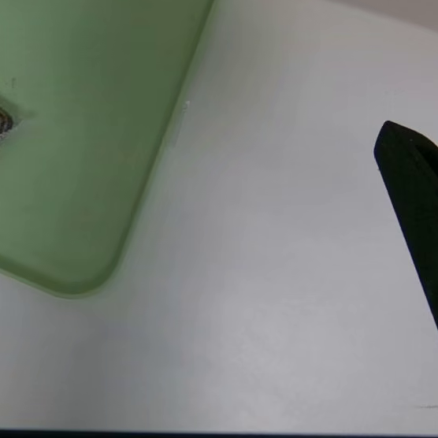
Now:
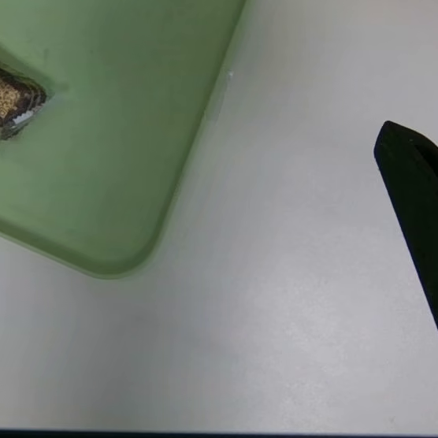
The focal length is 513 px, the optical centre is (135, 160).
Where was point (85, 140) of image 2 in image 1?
[50, 165]
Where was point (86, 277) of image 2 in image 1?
[50, 297]
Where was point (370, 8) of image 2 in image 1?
[313, 45]
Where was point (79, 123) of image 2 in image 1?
[44, 148]
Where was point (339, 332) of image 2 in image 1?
[290, 346]
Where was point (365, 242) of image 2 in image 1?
[312, 260]
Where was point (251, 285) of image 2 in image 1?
[208, 302]
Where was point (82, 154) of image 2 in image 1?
[47, 178]
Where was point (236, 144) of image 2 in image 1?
[193, 169]
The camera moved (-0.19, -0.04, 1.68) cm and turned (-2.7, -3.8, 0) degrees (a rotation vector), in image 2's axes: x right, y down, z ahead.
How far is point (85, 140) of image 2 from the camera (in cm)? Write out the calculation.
Same point in image 1: (50, 165)
Lens distortion: small
With the camera's turn undone = (50, 165) rotated by (2.7, 3.8, 0) degrees = (85, 141)
Parallax in y = 141 - 140 = 1 px, too small to triangulate
Depth by eye ≈ 31.5 cm
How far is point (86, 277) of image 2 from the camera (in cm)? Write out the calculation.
Same point in image 1: (50, 297)
Lens distortion: small
With the camera's turn undone = (50, 297) rotated by (2.7, 3.8, 0) degrees = (85, 270)
Parallax in y = 270 - 277 = -7 px, too small to triangulate
Depth by eye ≈ 31.7 cm
